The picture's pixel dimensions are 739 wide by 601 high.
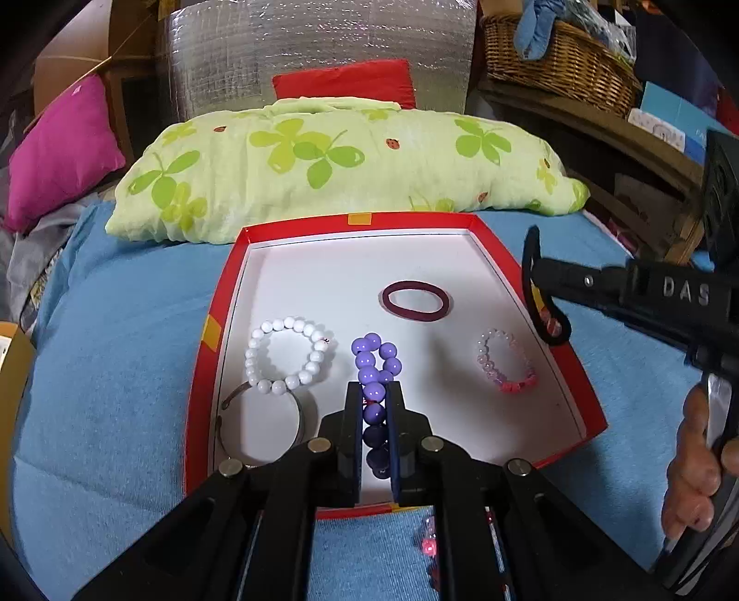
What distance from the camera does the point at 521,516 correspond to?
47 mm

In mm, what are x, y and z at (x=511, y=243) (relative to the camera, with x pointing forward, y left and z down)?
(321, -180, -94)

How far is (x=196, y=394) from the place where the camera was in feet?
0.502

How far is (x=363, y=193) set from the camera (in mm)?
323

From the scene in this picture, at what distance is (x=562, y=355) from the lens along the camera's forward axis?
182mm

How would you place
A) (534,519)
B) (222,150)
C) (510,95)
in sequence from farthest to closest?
(510,95) > (222,150) > (534,519)

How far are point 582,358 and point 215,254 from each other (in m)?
0.409

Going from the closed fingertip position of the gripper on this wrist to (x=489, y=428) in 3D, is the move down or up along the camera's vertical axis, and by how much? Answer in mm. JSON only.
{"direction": "down", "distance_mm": 38}

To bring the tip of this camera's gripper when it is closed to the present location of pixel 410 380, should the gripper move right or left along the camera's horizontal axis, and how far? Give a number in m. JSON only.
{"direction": "right", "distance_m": 0.028}

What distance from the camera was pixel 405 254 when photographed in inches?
10.98

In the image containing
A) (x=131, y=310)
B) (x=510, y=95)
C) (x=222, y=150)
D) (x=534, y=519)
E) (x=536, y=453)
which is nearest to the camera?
(x=534, y=519)

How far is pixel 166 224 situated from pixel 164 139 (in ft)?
0.581

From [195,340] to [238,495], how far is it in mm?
196

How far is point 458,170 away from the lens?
323 mm

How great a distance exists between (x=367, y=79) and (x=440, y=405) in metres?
0.861

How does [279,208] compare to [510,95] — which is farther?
[510,95]

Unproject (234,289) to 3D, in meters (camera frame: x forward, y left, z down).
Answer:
(0.238, 0.124, -0.026)

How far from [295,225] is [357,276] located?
0.307 ft

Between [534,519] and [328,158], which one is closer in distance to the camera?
[534,519]

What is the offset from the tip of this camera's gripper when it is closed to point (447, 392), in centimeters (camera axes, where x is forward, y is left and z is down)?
(5.1, -5.3, 1.6)

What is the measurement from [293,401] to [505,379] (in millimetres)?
150

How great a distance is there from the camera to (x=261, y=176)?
0.975 ft

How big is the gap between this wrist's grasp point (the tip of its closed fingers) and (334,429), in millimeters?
41

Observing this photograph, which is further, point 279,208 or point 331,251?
point 279,208

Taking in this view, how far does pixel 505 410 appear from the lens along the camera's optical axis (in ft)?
0.563

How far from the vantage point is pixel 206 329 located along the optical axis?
0.183m

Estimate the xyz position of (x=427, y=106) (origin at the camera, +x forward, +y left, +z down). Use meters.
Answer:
(0.719, -0.188, -0.685)
